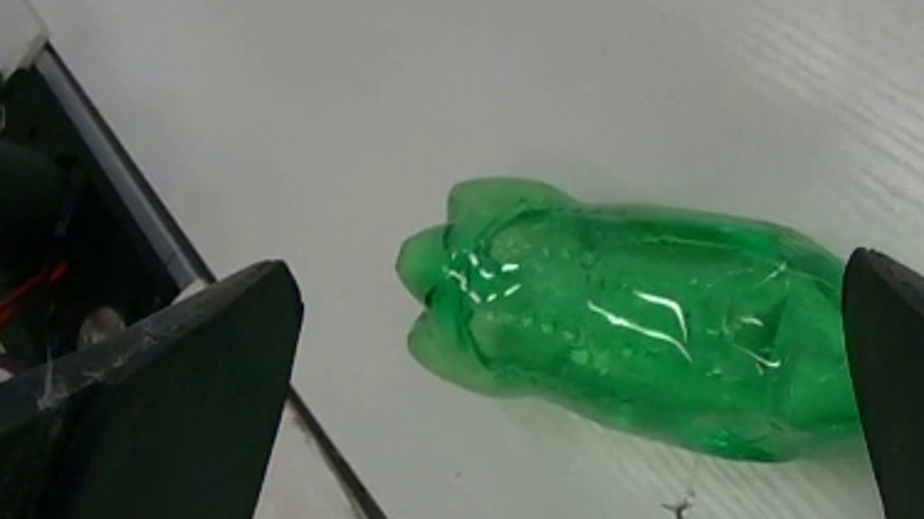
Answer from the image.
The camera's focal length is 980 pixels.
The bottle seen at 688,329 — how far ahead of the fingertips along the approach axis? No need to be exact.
It's 4 centimetres.
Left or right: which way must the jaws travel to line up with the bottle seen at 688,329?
Pretty sure it's right.
